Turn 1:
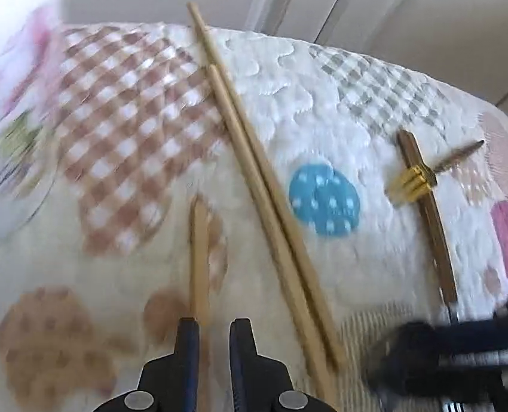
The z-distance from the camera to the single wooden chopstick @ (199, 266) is 149 millimetres.
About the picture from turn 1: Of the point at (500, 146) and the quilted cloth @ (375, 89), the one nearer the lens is the quilted cloth @ (375, 89).
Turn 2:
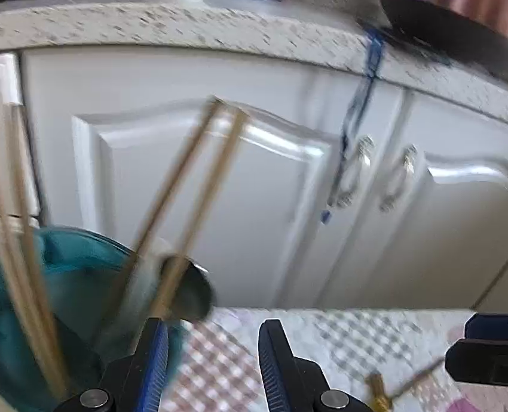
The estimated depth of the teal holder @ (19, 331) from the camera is 183 millimetres.
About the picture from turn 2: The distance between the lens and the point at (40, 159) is 395 millimetres.
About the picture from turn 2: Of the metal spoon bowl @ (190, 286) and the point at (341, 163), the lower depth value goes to the metal spoon bowl @ (190, 286).
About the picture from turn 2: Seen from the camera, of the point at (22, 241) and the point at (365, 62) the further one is the point at (365, 62).
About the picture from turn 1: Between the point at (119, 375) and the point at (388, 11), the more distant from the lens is the point at (388, 11).
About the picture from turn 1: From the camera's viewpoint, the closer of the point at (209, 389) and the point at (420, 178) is the point at (209, 389).
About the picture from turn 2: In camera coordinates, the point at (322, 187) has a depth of 485 millimetres.
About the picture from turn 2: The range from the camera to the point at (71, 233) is 209 millimetres.
